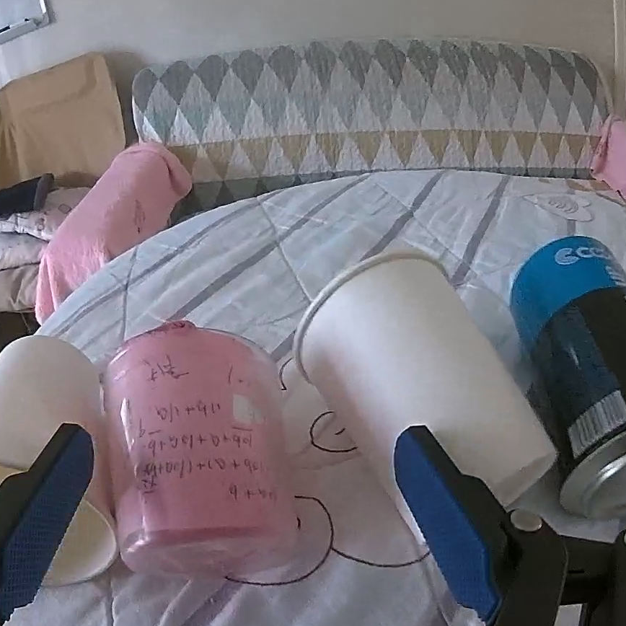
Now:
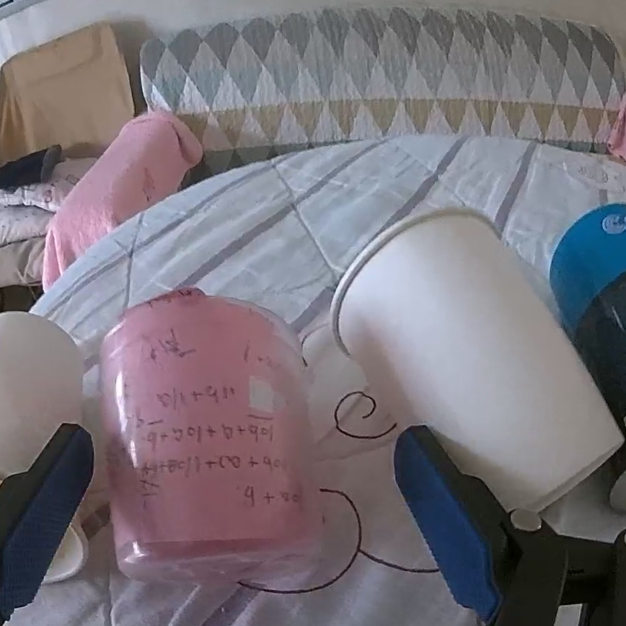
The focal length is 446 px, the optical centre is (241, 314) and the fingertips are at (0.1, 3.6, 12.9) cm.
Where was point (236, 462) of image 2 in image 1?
[222, 464]
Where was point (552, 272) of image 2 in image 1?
[512, 299]
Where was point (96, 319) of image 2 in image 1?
[96, 346]
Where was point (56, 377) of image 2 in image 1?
[78, 394]
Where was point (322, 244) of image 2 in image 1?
[302, 279]
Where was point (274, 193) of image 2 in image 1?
[259, 230]
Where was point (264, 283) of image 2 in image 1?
[248, 315]
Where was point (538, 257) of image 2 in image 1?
[503, 286]
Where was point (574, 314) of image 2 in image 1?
[529, 336]
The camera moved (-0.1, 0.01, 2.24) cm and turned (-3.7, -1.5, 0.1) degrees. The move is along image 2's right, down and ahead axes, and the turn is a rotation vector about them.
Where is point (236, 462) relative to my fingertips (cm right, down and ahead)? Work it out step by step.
In image 1: (222, 464)
Lens distortion: too large to triangulate
Estimated depth ≈ 9.5 cm
Right of the camera = (x - centre x) · depth / focal length = (236 - 241) · 9.5 / 446 = -0.1 cm
Down from the camera = (y - centre y) · depth / focal length = (462 - 314) · 9.5 / 446 = 3.2 cm
Offset = (right, down, depth) - fingertips = (-0.1, 3.2, 9.5) - (0.1, 3.6, 12.9) = (-0.2, -0.4, -3.4) cm
Between the fingers? maybe
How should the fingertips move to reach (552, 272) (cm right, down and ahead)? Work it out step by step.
In image 1: (512, 299)
Lens distortion: too large to triangulate
Estimated depth ≈ 15.9 cm
Right of the camera ≈ 13.5 cm
Down from the camera ≈ -1.8 cm
Offset = (right, down, depth) - fingertips = (13.5, -1.8, 15.9) - (0.1, 3.6, 12.9) = (13.4, -5.4, 3.0) cm
Between the fingers? no
